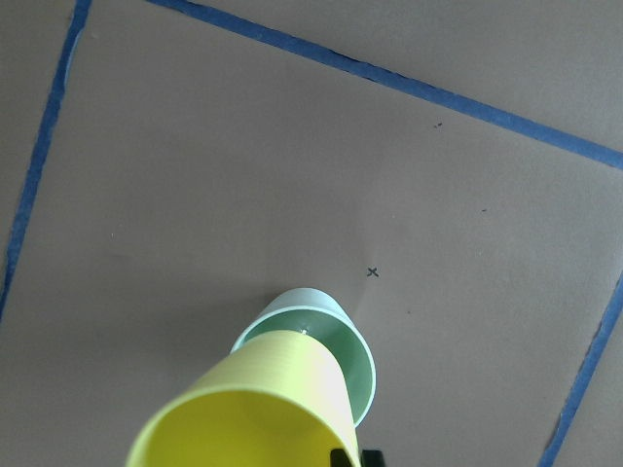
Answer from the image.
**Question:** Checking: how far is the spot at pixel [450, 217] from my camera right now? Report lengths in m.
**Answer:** Depth: 0.300 meters.

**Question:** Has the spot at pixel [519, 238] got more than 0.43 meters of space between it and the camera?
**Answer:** No.

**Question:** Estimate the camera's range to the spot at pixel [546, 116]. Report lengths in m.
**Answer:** 0.292 meters.

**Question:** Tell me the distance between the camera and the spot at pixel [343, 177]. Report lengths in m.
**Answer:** Around 0.298 meters.

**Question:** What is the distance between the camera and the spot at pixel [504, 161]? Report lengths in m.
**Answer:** About 0.296 meters from the camera.

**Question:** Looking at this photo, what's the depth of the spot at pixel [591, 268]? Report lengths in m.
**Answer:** 0.304 meters or so.

